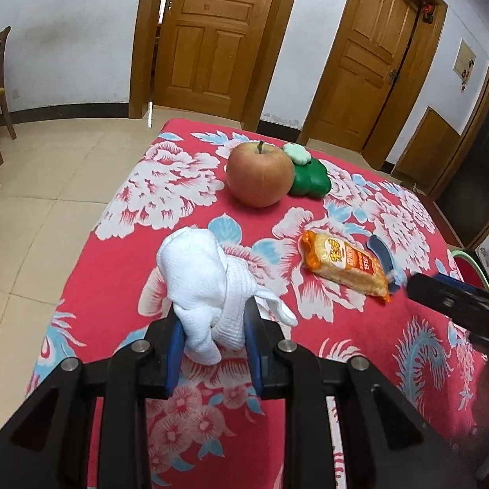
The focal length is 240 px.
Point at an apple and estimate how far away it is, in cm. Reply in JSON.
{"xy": [260, 173], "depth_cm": 20.7}
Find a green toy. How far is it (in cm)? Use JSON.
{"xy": [313, 182], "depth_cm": 27.3}
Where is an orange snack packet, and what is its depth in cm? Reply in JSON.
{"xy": [332, 258], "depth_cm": 19.1}
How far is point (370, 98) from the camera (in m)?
1.64
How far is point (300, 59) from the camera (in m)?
1.26
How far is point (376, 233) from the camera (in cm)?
26.8
